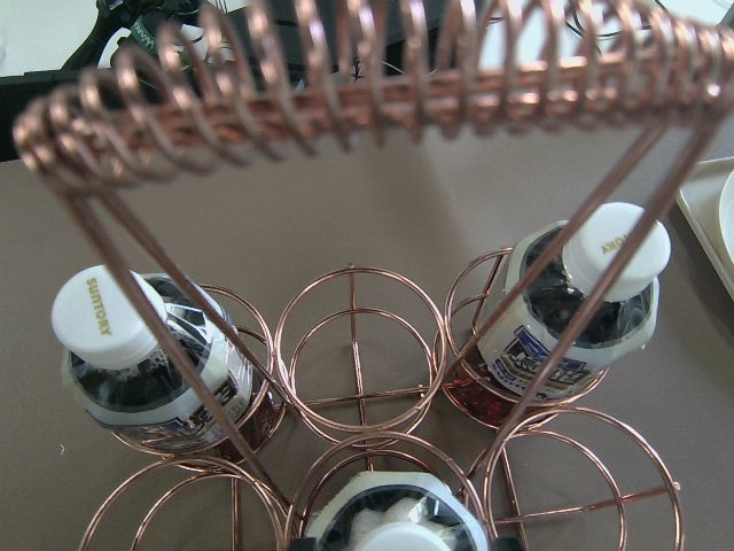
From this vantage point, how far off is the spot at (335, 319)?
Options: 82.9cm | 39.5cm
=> 39.5cm
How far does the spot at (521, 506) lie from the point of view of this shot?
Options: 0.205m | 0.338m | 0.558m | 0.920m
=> 0.338m
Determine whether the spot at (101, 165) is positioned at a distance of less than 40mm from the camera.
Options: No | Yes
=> No
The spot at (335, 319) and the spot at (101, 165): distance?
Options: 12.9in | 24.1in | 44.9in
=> 12.9in
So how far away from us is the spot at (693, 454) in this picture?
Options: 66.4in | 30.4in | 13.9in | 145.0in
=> 13.9in
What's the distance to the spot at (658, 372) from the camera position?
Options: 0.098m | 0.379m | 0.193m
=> 0.379m
